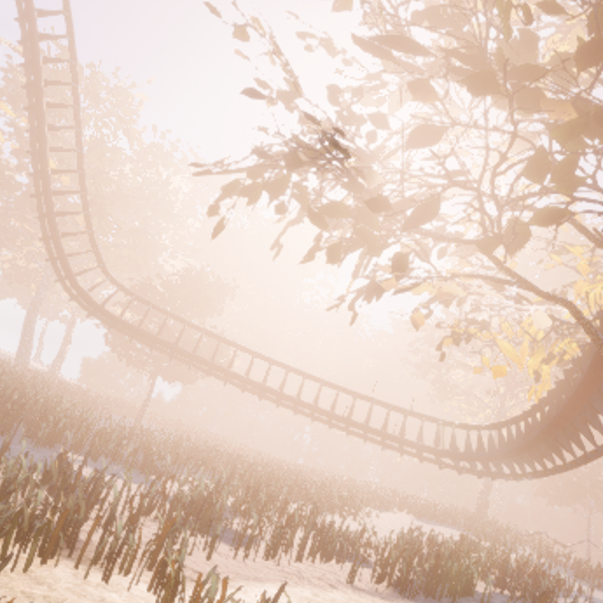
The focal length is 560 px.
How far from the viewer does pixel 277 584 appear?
1207 centimetres

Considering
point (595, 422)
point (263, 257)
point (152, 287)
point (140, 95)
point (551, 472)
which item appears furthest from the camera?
point (263, 257)

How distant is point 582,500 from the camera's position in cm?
4871

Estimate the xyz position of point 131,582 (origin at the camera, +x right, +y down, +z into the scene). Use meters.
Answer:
(-2.81, 4.84, 9.71)

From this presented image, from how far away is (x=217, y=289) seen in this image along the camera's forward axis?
4026 centimetres

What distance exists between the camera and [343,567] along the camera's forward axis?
15196mm

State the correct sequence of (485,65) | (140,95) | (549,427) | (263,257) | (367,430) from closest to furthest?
1. (485,65)
2. (549,427)
3. (367,430)
4. (140,95)
5. (263,257)

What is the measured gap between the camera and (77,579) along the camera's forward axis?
9.72 m

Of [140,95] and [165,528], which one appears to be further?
[140,95]

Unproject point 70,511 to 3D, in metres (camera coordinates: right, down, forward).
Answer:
(-4.21, 4.00, 11.02)

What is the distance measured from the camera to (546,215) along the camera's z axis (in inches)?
295

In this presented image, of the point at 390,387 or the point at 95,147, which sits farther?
the point at 390,387

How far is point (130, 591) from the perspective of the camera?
974 centimetres

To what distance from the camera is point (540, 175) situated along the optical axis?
7.01m

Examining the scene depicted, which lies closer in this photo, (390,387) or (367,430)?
(367,430)

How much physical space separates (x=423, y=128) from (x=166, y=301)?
3331 centimetres

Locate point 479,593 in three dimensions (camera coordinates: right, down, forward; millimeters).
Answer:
(5887, 9696, 16889)

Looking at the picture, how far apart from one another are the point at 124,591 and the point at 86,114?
48.2 metres

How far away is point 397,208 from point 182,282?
33242 mm

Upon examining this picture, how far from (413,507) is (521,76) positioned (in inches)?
1404

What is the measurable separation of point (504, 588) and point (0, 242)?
47592 mm

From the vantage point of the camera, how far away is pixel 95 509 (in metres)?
14.4

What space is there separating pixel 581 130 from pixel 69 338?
5560cm
